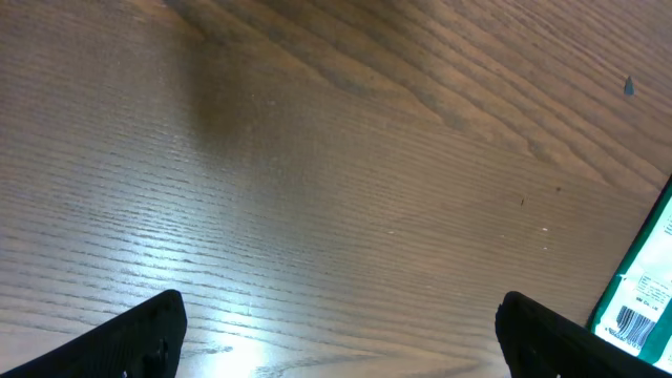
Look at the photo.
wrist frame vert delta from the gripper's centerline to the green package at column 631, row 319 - Down 7.1 in
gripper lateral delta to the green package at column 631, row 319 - Right 11.0 in
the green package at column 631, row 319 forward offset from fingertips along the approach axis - 6.5 in
